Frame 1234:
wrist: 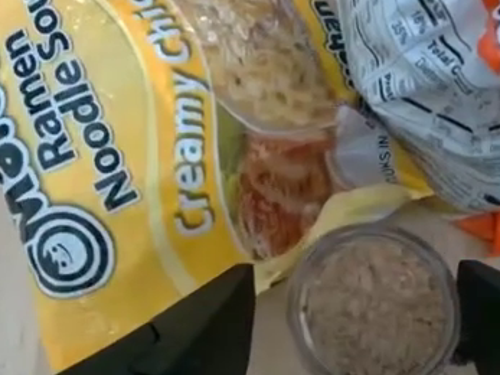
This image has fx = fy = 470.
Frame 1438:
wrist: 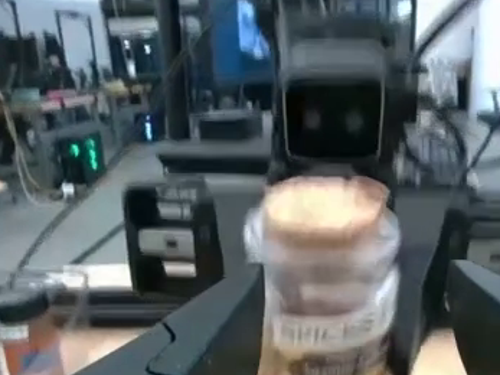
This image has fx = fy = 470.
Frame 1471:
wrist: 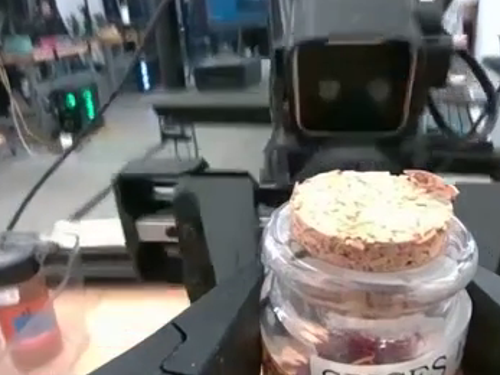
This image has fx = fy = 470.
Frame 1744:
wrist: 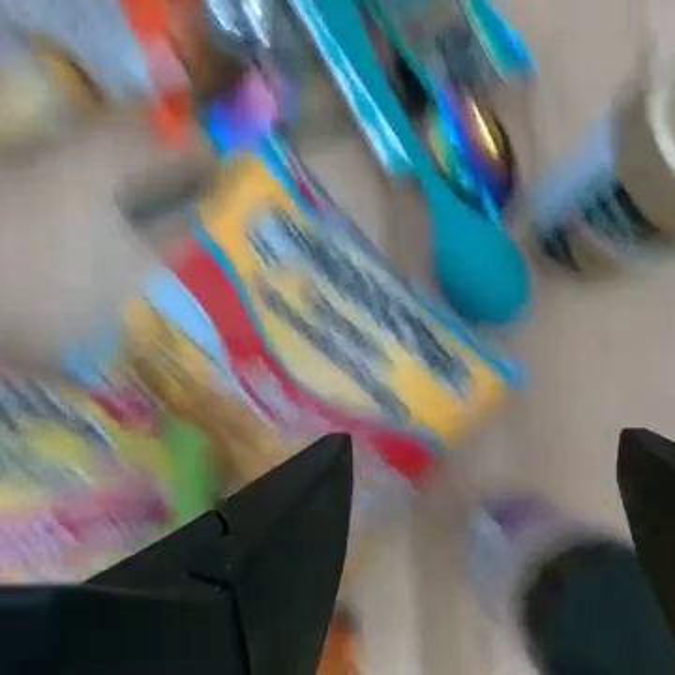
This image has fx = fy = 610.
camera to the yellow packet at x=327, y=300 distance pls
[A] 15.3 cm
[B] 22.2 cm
B
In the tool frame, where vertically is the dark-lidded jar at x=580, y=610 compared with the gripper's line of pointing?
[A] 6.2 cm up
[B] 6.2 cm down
B
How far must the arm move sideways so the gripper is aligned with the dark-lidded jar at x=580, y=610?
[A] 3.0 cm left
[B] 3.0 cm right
B
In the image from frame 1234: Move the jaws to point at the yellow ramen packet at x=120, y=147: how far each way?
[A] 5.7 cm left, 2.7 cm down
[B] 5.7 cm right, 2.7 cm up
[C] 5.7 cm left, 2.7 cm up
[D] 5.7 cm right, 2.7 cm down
C
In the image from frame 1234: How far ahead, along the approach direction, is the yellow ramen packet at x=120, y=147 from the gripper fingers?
1.7 cm
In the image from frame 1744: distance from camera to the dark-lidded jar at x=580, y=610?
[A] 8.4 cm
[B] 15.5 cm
B
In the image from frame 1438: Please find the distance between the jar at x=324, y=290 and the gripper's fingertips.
0.8 cm
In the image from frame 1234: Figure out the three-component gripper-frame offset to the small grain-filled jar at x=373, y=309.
0.3 cm right, 0.0 cm down, 1.3 cm back
